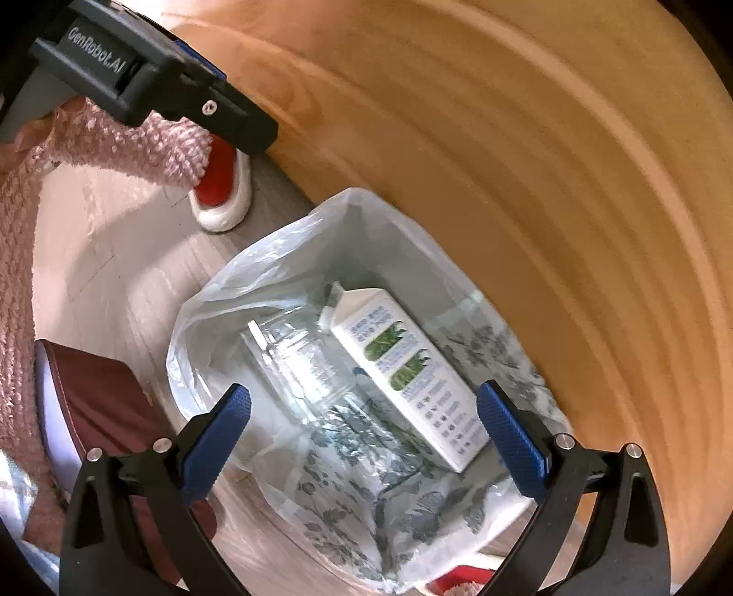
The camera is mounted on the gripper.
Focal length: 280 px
depth to the spot at pixel (374, 254): 24.5 cm.
which nearer the spot at pixel (588, 392) vs the spot at pixel (403, 350): The spot at pixel (588, 392).
closer to viewer the spot at pixel (536, 335) vs the spot at pixel (374, 366): The spot at pixel (536, 335).
the spot at pixel (392, 120) depth (from camera): 14.2 cm.
the spot at pixel (492, 259) depth (from camera): 15.7 cm.
